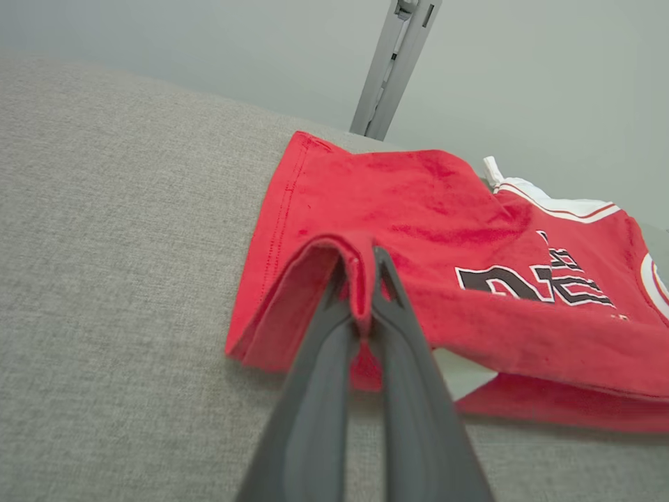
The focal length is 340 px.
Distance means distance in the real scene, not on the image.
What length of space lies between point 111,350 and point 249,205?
0.12 meters

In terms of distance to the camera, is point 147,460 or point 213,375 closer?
point 147,460

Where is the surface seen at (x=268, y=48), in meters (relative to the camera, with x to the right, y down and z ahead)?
(-0.111, -0.343, 0.566)

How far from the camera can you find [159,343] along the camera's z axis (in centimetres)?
15.2

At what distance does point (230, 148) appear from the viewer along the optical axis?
0.27 m

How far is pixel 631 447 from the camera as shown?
0.594 ft

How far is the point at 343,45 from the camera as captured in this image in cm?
56.8

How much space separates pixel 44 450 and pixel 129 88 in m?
0.30

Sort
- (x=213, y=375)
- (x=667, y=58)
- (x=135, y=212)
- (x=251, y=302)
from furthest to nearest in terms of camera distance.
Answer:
(x=667, y=58) → (x=135, y=212) → (x=251, y=302) → (x=213, y=375)

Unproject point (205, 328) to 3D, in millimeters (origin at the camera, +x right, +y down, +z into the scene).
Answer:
(-60, 36, 163)

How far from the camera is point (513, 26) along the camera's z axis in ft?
1.81

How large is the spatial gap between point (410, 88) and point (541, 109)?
0.927ft

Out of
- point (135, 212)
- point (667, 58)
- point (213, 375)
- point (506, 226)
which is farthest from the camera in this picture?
point (667, 58)

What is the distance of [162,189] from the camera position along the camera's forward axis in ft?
0.71

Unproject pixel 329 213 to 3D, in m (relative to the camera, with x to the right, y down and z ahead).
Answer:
(-0.003, -0.027, 0.241)

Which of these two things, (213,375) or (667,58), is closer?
(213,375)

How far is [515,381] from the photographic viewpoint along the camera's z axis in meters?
0.16

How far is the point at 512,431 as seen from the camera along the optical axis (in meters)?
0.17

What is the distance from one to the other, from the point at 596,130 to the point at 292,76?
660 mm

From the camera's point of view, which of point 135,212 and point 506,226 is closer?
point 135,212

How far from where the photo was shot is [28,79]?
27.3 cm

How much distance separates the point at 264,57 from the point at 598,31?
1.988 feet

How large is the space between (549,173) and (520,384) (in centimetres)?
76.9
